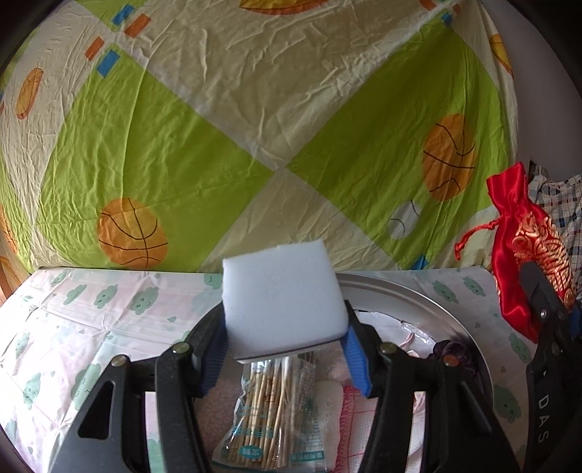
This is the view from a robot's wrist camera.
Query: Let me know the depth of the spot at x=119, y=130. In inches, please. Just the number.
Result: 8.5
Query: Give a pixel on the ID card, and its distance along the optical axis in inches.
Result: not in view
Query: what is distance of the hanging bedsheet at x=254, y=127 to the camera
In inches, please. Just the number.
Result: 9.8
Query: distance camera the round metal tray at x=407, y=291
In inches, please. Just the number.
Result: 8.9
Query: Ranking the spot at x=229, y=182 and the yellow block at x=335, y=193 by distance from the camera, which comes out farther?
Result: not in this picture
